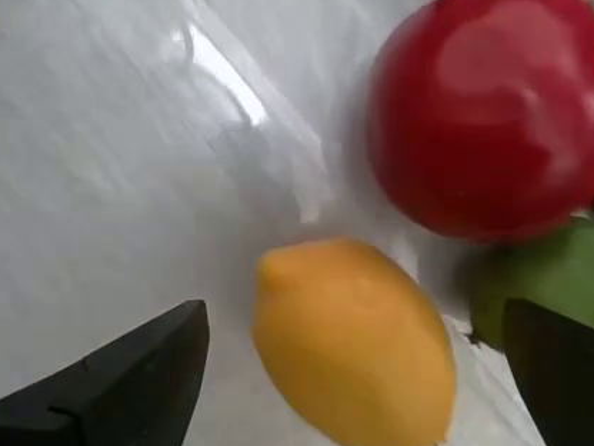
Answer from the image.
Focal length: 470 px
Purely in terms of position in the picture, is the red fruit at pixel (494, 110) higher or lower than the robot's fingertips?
higher

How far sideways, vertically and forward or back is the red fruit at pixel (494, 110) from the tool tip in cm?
right by 3.5, up by 4.6 and forward by 2.3

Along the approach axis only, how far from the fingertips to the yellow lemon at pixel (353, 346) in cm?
1.2

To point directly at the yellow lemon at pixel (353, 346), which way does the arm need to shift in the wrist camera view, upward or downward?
down

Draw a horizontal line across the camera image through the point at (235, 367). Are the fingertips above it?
yes

